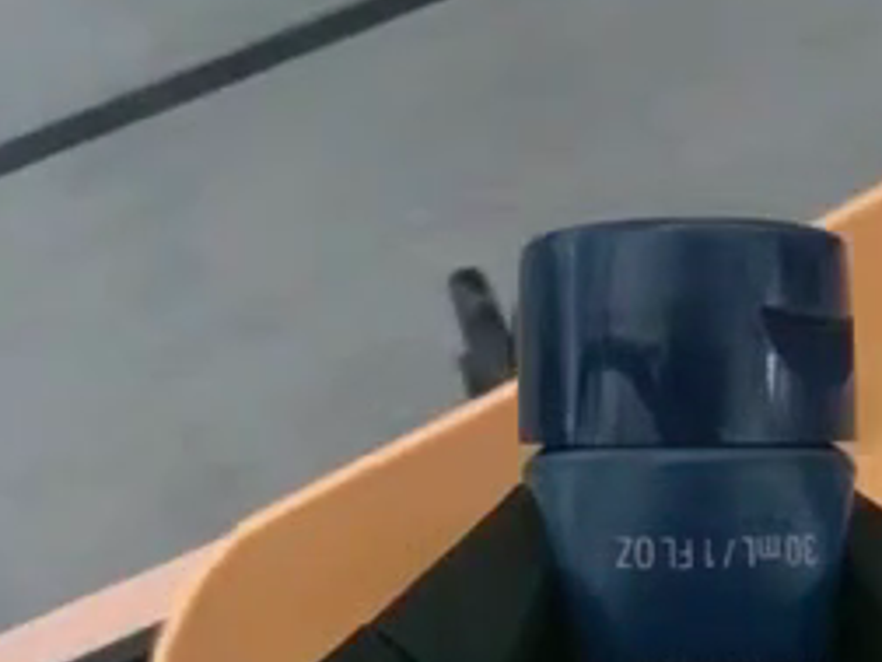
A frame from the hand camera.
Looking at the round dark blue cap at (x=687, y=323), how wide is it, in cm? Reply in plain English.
The true width of the round dark blue cap at (x=687, y=323) is 1.7 cm.
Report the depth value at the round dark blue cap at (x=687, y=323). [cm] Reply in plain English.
Seen from the camera, the round dark blue cap at (x=687, y=323) lies at a depth of 8.6 cm.
